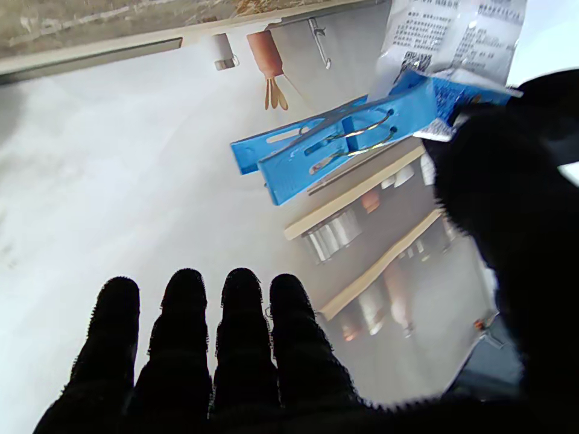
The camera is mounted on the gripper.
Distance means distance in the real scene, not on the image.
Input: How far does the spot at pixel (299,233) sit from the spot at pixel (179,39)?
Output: Around 45.3 centimeters
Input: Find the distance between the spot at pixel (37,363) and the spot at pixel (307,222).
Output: Around 55.8 centimeters
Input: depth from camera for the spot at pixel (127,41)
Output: Around 47.8 centimeters
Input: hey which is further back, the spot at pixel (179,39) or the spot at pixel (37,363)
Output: The spot at pixel (179,39)
